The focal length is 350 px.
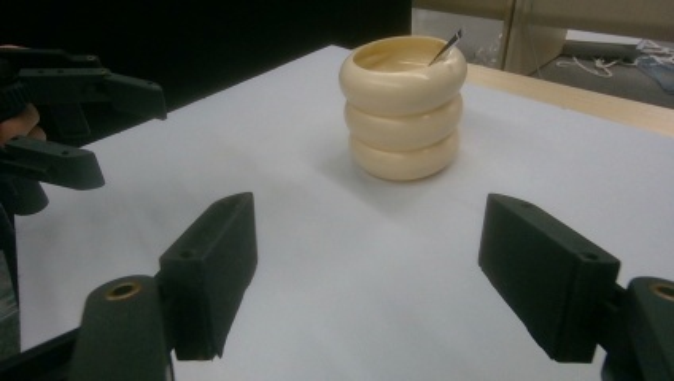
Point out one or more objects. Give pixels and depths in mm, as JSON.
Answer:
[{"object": "holder", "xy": [404, 108], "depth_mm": 260}]

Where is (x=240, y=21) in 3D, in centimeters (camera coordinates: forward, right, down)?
(99.5, -27.7, -49.0)

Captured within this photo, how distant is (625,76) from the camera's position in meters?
1.783

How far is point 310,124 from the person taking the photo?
416mm

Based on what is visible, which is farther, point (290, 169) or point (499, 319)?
point (290, 169)

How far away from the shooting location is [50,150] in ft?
0.557

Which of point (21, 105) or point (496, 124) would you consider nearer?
point (21, 105)

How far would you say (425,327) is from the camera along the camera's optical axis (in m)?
0.210

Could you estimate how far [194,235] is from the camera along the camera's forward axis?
0.074 meters

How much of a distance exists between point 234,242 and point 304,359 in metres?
0.154

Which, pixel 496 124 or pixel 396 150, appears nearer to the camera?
pixel 396 150

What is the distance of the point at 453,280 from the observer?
23.2 centimetres

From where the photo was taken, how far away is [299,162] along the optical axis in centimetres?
35.8

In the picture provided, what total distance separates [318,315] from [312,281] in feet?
0.088

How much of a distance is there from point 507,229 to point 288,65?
54.5cm

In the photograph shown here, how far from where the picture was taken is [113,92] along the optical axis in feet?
0.759

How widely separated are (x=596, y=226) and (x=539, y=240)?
0.225 m

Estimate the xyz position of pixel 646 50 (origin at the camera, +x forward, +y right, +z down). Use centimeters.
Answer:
(193.0, 173.9, -78.9)
